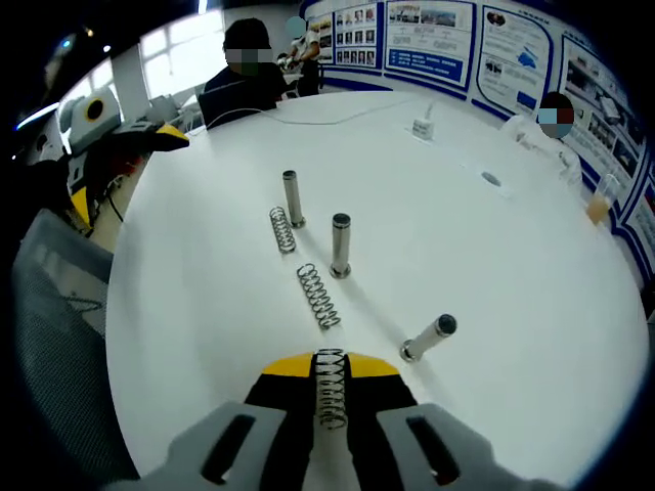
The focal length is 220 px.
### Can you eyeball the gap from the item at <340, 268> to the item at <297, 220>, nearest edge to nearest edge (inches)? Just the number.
2.2

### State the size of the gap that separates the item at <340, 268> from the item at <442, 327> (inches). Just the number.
2.7

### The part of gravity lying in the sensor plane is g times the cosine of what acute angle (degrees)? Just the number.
50

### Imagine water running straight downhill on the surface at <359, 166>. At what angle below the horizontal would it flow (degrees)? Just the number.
0

